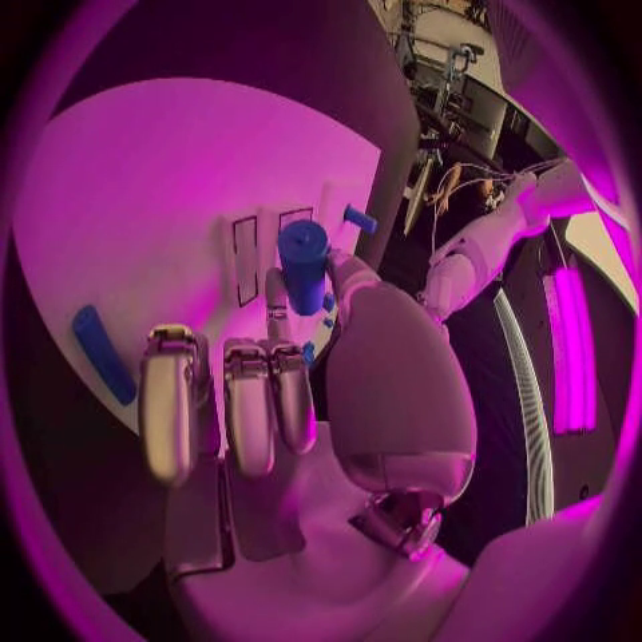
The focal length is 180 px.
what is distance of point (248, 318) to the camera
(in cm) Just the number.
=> 16.0
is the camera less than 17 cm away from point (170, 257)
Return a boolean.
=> True
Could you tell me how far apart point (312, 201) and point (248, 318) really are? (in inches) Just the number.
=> 4.4
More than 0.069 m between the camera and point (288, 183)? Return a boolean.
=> True
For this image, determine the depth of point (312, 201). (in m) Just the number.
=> 0.164
